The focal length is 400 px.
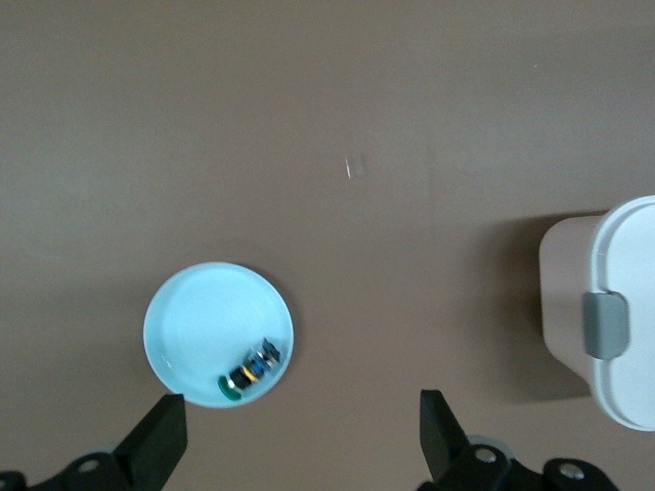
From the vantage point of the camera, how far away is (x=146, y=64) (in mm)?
480

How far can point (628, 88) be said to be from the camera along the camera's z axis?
512 mm

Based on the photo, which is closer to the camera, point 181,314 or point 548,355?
point 181,314

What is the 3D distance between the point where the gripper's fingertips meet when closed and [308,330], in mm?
358

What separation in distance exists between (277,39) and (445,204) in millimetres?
294

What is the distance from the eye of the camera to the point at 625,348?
376mm

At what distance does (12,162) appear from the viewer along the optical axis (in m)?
0.482

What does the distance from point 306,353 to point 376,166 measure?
0.259 m

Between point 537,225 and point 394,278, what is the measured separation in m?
0.203

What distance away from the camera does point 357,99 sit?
1.628 ft

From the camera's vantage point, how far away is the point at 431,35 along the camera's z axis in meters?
0.494

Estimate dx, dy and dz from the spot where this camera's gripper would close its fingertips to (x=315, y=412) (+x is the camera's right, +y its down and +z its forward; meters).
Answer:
(-0.010, 0.156, 0.365)

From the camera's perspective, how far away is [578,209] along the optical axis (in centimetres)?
52.3

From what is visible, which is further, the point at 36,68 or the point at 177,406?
the point at 36,68

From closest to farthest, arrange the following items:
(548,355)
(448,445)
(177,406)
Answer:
(448,445) → (177,406) → (548,355)

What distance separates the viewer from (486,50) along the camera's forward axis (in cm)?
49.9

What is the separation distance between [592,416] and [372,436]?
31.1 cm

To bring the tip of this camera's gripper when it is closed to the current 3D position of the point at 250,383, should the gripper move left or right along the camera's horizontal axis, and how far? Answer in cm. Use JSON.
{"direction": "left", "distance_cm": 8.9}

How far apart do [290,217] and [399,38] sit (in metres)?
0.263

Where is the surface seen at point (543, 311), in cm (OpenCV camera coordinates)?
(27.7, 8.0, 51.2)

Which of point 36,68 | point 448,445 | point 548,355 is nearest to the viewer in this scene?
point 448,445

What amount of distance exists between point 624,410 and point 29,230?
2.278 ft

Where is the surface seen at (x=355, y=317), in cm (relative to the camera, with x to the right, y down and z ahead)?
(3.3, 8.9, 52.1)

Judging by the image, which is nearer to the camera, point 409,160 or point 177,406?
point 177,406

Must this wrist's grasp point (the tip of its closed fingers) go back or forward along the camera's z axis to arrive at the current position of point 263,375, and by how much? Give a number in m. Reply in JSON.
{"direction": "forward", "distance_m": 0.330}

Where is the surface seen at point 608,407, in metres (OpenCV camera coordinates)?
(0.274, 0.156, 0.388)

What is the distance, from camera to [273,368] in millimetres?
506
